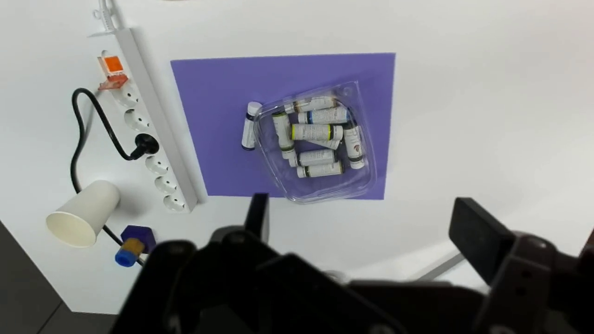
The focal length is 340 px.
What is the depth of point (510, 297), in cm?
8.3
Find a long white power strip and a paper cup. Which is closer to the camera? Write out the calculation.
Long white power strip: at (114, 49), depth ≈ 47.4 cm
Paper cup: at (75, 223), depth ≈ 62.5 cm
Compare the depths: 47.4 < 62.5
Closer to the camera: long white power strip
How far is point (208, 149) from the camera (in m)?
0.600
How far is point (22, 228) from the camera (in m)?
0.778
